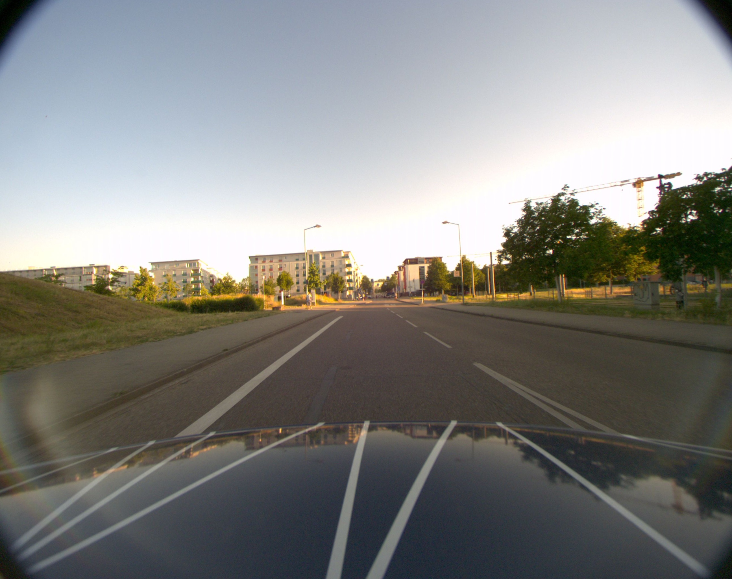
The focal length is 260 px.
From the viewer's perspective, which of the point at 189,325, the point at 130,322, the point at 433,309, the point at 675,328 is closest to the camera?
the point at 675,328

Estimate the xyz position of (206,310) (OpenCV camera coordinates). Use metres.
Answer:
(-15.32, 1.73, 24.39)

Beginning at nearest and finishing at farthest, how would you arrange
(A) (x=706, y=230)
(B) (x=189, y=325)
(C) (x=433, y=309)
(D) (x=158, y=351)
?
1. (D) (x=158, y=351)
2. (A) (x=706, y=230)
3. (B) (x=189, y=325)
4. (C) (x=433, y=309)

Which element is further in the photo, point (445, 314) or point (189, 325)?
point (445, 314)

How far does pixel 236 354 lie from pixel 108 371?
2.53 meters

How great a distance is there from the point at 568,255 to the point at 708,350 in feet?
30.7

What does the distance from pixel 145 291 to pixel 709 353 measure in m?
49.9

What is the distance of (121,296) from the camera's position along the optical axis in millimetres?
19262

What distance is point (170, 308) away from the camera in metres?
24.6

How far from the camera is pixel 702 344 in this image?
6.82 m

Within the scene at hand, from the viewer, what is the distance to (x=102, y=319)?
583 inches

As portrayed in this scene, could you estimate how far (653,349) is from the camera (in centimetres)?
706

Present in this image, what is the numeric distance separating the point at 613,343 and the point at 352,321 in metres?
11.1

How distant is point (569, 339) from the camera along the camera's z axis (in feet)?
27.9

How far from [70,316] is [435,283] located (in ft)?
188

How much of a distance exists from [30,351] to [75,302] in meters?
10.4

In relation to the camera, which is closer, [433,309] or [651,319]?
[651,319]

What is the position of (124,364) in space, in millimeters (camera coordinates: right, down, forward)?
(-5871, 1730, 6199)

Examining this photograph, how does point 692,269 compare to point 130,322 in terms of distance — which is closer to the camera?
point 692,269

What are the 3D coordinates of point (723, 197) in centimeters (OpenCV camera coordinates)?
(1289, -342, 930)

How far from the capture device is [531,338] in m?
8.94

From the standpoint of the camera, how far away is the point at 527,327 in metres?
11.5

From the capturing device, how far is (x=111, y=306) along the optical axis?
1735 cm
